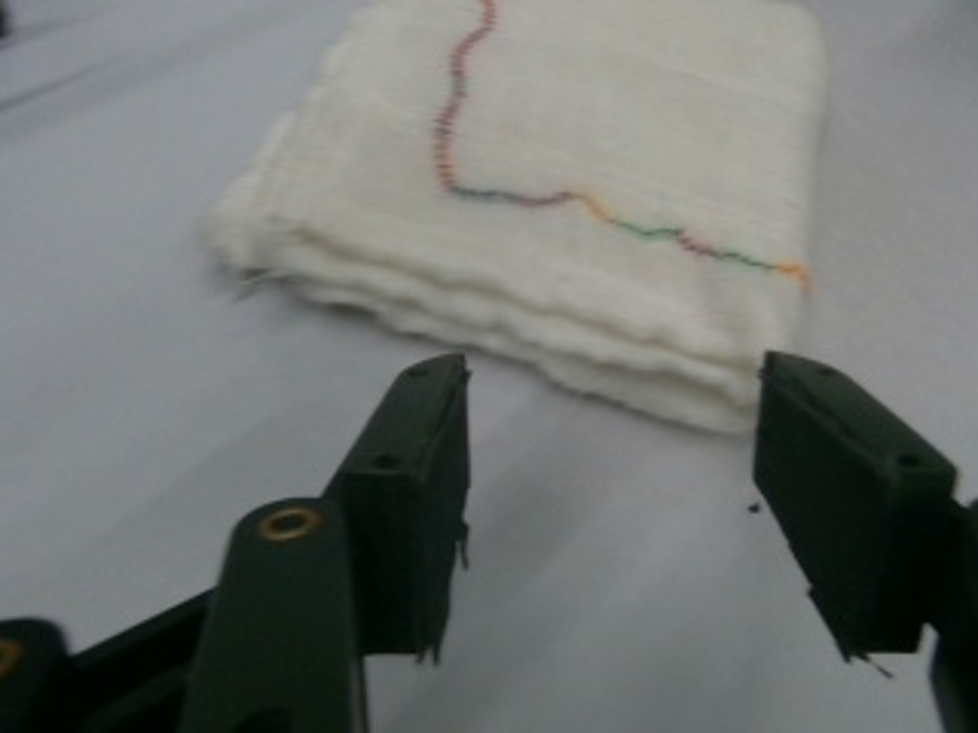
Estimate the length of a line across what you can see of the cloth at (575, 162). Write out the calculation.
True size ≈ 13.0 cm
Opposite edges: (320, 81), (806, 236)
Apparent size = √((806 − 320)² + (236 − 81)²) = 510 px
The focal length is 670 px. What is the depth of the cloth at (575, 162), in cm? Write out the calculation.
Distance = focal length × true size / apparent size = 670 × 13.0 / 510 = 17.1 cm
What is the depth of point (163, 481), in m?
0.132
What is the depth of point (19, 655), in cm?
5.3
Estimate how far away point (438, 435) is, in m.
0.080
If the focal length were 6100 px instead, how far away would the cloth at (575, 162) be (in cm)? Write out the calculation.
Distance = focal length × true size / apparent size = 6100 × 13.0 / 510 = 155.5 cm
